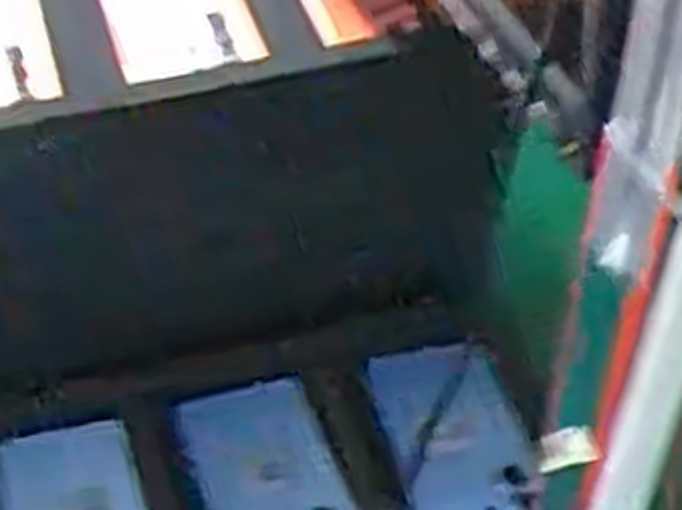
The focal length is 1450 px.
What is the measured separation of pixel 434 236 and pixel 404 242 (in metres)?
0.018

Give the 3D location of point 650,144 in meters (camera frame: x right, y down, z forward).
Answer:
(0.113, -0.040, 0.539)

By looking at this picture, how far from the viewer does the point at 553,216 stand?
87.1 cm

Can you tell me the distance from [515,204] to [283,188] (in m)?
0.135

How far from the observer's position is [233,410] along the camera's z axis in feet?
2.860

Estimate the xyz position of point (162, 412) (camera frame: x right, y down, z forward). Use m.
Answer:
(-0.109, 0.096, 0.877)

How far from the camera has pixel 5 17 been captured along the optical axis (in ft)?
2.976

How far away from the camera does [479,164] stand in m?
0.847

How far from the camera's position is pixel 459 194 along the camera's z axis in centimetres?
85.6

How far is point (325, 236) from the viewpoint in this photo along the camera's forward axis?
0.870 metres

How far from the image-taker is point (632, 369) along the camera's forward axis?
0.586 m

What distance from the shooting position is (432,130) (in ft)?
2.736

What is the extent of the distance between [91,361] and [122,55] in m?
0.187

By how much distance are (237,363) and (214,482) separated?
0.300 ft

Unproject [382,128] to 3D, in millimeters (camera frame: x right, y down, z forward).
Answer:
(23, -72, 834)

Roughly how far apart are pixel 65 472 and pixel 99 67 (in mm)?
260

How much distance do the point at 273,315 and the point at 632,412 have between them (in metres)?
0.338

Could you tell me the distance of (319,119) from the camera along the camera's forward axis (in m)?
0.832
